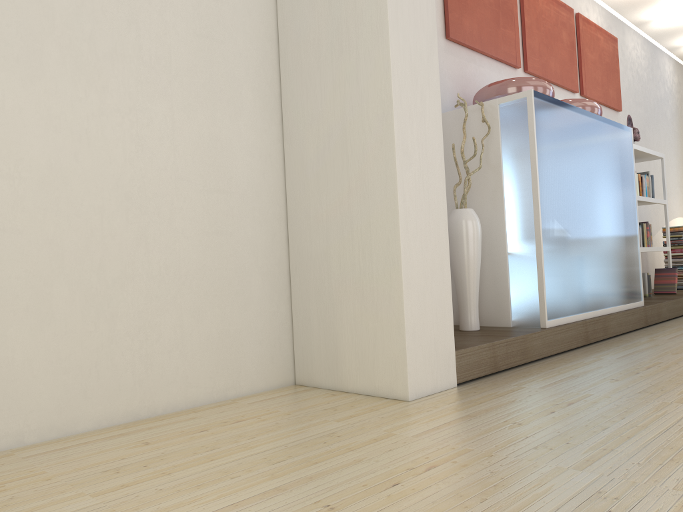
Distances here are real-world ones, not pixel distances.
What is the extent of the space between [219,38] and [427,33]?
0.96 meters

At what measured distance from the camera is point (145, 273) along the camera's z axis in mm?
2422

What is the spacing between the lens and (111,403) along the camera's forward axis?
229 cm

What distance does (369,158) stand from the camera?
101 inches

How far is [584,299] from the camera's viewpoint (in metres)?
3.82

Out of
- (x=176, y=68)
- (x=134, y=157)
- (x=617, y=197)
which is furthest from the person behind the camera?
(x=617, y=197)

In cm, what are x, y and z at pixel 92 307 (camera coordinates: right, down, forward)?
(-95, 20, 226)

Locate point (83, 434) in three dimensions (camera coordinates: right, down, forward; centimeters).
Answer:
(-96, 66, 219)

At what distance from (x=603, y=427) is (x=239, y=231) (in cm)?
171

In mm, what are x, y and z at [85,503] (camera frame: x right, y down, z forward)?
(-646, 626, 1493)

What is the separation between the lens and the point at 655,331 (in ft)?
14.1

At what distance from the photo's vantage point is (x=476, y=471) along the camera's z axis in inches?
62.4

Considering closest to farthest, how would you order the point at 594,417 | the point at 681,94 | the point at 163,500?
the point at 163,500
the point at 594,417
the point at 681,94

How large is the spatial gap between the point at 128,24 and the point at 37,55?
1.36ft

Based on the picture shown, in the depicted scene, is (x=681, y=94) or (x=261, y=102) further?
(x=681, y=94)

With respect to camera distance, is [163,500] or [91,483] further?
[91,483]

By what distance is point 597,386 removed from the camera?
2.55 meters

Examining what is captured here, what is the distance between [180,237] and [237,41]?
1.00 m

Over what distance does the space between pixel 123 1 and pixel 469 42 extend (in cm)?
259

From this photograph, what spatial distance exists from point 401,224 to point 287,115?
0.91 m

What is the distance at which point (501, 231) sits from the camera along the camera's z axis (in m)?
3.60

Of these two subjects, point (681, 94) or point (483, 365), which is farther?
point (681, 94)

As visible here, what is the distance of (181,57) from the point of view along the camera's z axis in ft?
8.52
